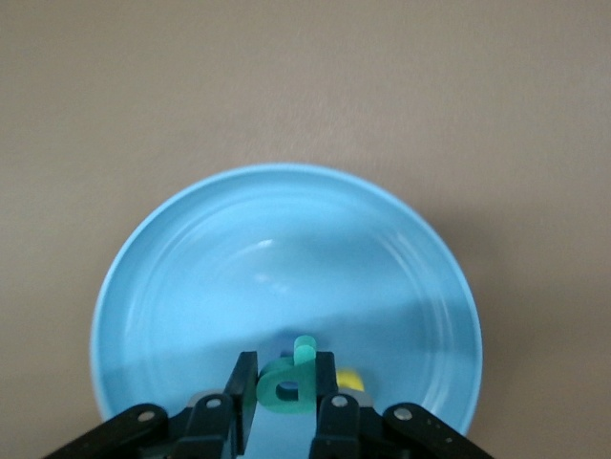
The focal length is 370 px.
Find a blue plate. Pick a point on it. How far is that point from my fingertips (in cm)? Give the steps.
Where the fingertips would meet: at (285, 373), depth ≈ 16.4 cm
Blue plate: at (268, 253), depth ≈ 19.8 cm
Ahead = object depth − fingertip depth = 19.8 − 16.4 = 3.4 cm
Right of the fingertips ≈ -1.1 cm
Down from the fingertips ≈ -5.2 cm
Distance = √(ahead² + right² + down²) = √(3.4² + (-1.1)² + (-5.2)²) = 6.3 cm
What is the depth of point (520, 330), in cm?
20.3
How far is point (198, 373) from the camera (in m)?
0.21
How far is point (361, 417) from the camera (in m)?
0.11
